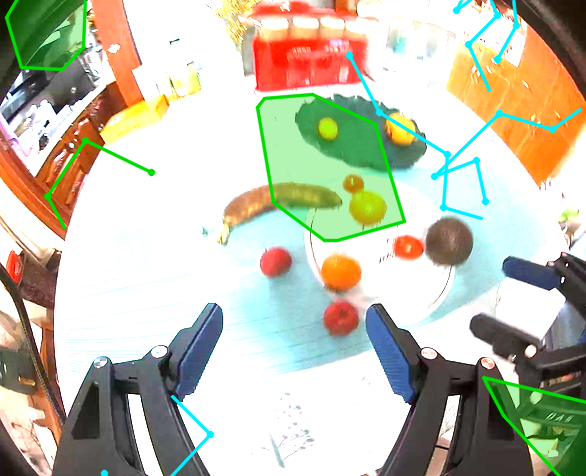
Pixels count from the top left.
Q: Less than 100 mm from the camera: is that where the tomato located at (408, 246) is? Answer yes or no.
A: No.
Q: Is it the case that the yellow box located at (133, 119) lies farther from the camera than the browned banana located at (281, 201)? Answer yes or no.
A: Yes.
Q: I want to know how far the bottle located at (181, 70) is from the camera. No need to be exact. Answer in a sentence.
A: In camera coordinates, the bottle located at (181, 70) has a depth of 382 mm.
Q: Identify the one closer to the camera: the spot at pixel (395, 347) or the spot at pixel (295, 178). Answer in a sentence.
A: The nearer to the camera, of the spot at pixel (395, 347) and the spot at pixel (295, 178), is the spot at pixel (395, 347).
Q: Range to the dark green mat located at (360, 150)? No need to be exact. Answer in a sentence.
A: The distance from the camera to the dark green mat located at (360, 150) comes out to 329 mm.
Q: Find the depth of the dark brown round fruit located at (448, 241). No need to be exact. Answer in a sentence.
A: The dark brown round fruit located at (448, 241) appears at a camera distance of 203 mm.
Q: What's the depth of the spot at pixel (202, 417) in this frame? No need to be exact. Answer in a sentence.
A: The camera depth at the spot at pixel (202, 417) is 171 mm.
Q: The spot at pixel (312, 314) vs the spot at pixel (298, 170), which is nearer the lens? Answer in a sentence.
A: The spot at pixel (312, 314) and the spot at pixel (298, 170) differ in depth, and the closer of them is the spot at pixel (312, 314).
